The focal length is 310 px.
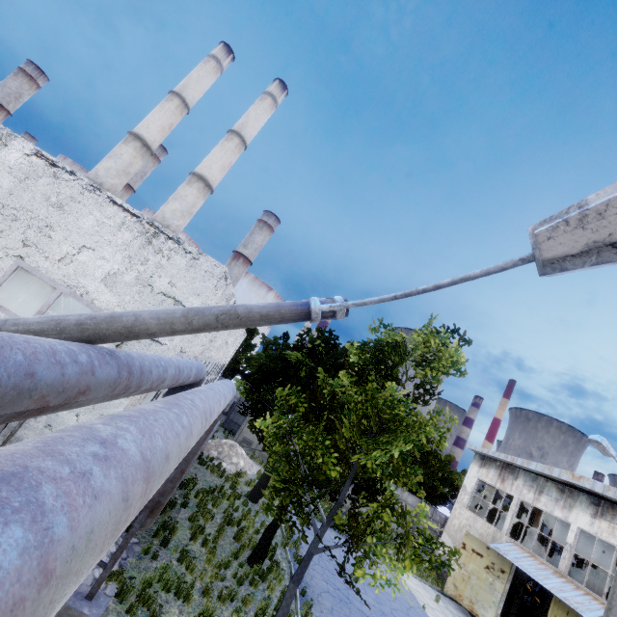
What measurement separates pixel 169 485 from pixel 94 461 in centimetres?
847

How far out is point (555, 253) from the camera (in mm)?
1979

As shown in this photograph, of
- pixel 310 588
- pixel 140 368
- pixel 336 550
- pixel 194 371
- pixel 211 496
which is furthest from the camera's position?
pixel 336 550

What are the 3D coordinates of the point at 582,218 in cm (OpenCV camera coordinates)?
(163, -54, 184)

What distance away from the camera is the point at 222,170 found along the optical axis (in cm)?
3072

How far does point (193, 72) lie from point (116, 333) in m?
39.1

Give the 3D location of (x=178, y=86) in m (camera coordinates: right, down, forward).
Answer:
(-13.12, -22.49, 31.22)

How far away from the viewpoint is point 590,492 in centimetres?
1814

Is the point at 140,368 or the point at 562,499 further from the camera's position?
the point at 562,499

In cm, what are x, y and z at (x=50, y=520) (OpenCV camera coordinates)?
(-73, 60, 87)

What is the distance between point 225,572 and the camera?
10125 millimetres

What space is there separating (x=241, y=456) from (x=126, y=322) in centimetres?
2048

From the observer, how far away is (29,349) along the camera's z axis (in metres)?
1.93

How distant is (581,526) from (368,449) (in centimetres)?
1915

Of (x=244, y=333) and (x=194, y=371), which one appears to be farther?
(x=244, y=333)

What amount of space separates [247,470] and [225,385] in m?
17.2

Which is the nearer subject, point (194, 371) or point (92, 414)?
point (194, 371)

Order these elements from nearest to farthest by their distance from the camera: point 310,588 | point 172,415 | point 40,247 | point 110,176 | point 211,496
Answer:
point 172,415 → point 40,247 → point 310,588 → point 211,496 → point 110,176

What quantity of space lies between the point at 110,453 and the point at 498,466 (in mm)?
30338

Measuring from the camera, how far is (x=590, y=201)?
1.84 m

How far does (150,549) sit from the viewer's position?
8.92 m

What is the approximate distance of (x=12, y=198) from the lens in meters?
8.39

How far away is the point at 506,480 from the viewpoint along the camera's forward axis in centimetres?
2305
